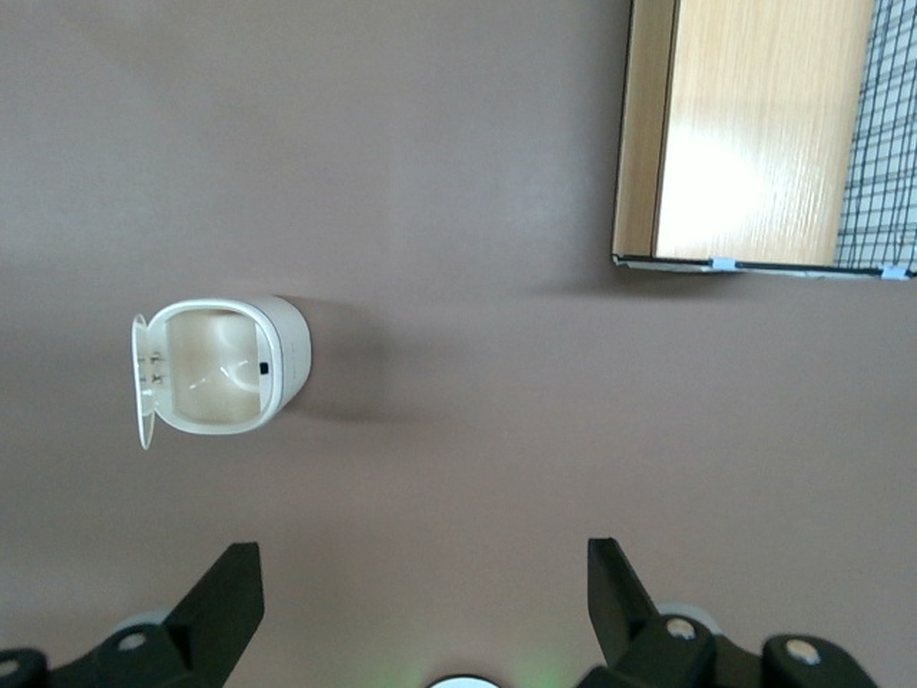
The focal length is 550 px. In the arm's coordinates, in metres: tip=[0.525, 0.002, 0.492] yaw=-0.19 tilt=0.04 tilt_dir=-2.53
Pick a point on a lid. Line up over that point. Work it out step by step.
Lid: at (141, 383)
Going straight down, the gripper lands at: (471, 323)
Gap right in the image ≈ -0.294 m
Gap up in the image ≈ -0.031 m
Image right, in the arm's axes = (cos(yaw), sin(yaw)) = (cos(-0.19), sin(-0.19)) = (0.982, -0.189)
Image up, in the arm's axes = (-sin(yaw), cos(yaw)) = (0.189, 0.982)
Move = gap right × image right + gap up × image up = -0.294 × (0.982, -0.189) + (-0.031) × (0.189, 0.982) = (-0.295, 0.025) m
New position = tip + move = (0.525, 0.002) + (-0.295, 0.025) = (0.230, 0.027) m
Distance to move = √((-0.295)² + 0.025²) = 0.296 m
Lined up to begin with (within 0.02 m)? 0.296 ≥ 0.02, so no
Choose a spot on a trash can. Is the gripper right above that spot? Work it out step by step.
Trash can: at (219, 367)
Going straight down, the gripper lands at: (471, 323)
Gap right in the image ≈ -0.243 m
Gap up in the image ≈ -0.026 m
Image right, in the arm's axes = (cos(yaw), sin(yaw)) = (cos(-0.19), sin(-0.19)) = (0.982, -0.189)
Image up, in the arm's axes = (-sin(yaw), cos(yaw)) = (0.189, 0.982)
Move = gap right × image right + gap up × image up = -0.243 × (0.982, -0.189) + (-0.026) × (0.189, 0.982) = (-0.244, 0.020) m
New position = tip + move = (0.525, 0.002) + (-0.244, 0.020) = (0.281, 0.022) m
Distance to move = √((-0.244)² + 0.020²) = 0.245 m
Lined up (within 0.02 m)? 0.245 ≥ 0.02, so no
